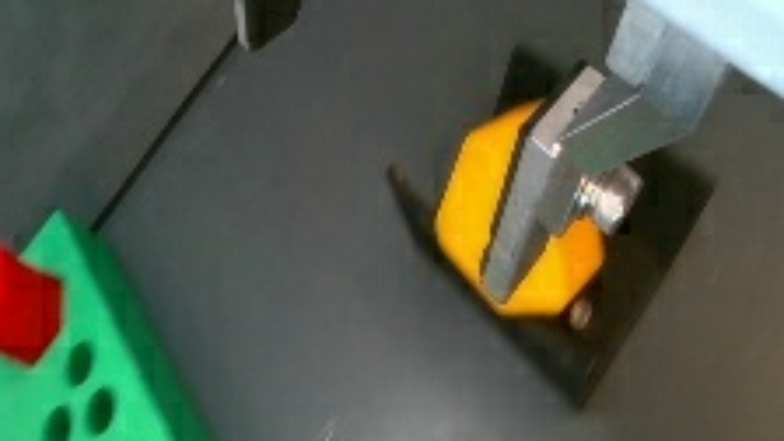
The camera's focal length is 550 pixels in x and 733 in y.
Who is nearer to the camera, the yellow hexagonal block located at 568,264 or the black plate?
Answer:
The yellow hexagonal block.
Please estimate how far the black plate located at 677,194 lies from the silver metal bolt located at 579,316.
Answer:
6.7 centimetres.
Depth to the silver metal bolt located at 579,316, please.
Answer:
29.2 centimetres.
